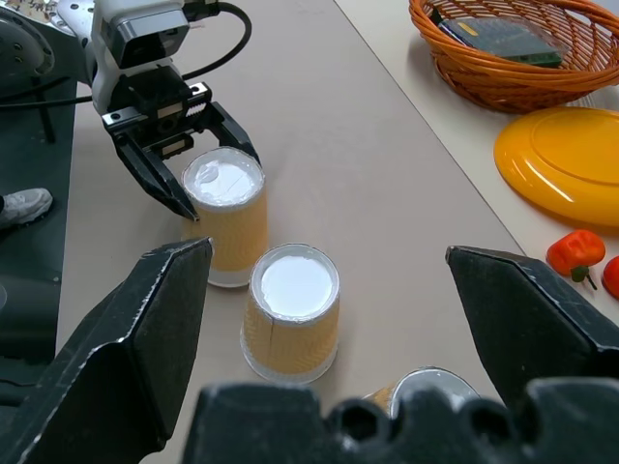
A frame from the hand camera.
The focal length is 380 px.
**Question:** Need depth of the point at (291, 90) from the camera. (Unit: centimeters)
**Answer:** 47.8

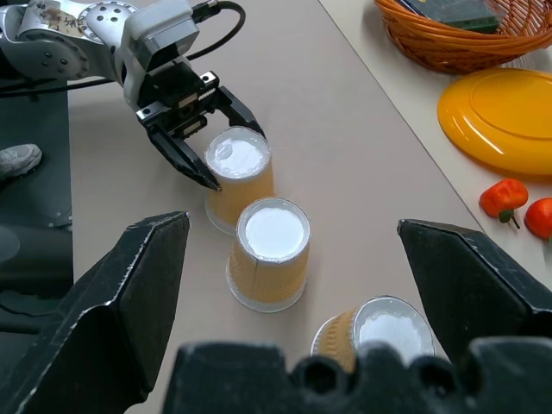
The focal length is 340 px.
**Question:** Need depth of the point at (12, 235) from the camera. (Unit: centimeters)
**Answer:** 44.5

